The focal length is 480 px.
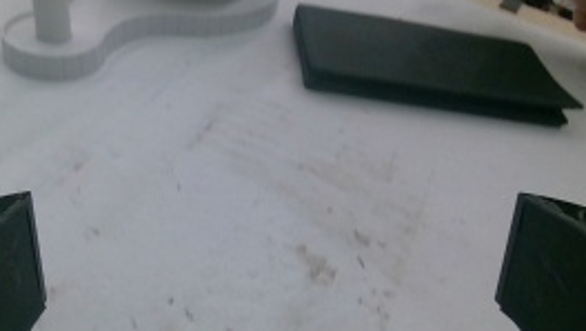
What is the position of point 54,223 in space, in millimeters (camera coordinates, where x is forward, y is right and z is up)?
(188, -99, -24)

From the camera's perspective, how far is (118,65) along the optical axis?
287 mm

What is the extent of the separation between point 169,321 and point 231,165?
3.76 inches

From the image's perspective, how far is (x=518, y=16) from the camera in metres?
0.526

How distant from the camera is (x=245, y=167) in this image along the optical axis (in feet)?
0.809

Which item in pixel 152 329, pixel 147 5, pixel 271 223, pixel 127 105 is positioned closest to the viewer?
pixel 152 329

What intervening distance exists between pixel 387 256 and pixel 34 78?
21.0cm

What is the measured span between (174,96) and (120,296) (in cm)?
13.8

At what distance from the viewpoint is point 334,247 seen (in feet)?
0.727

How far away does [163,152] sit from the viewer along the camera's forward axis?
0.784 ft

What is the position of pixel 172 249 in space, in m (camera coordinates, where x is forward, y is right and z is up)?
(0.196, -0.051, -0.035)

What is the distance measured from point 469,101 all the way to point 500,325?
17.0 cm

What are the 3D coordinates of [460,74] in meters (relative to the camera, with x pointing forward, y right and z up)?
(0.351, 0.111, 0.061)

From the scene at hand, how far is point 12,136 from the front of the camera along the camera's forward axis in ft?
0.720

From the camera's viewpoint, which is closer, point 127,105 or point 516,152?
point 127,105

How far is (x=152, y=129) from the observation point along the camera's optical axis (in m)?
0.250

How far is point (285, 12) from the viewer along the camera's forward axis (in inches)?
15.95

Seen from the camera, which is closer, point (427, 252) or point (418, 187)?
point (427, 252)

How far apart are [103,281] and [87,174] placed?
6.0 cm

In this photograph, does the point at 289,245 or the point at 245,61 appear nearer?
the point at 289,245

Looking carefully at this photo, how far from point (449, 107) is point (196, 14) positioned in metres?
0.181

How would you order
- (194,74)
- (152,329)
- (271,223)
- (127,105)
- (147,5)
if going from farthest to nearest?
(147,5) > (194,74) > (127,105) > (271,223) > (152,329)

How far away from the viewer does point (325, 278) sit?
0.207 metres
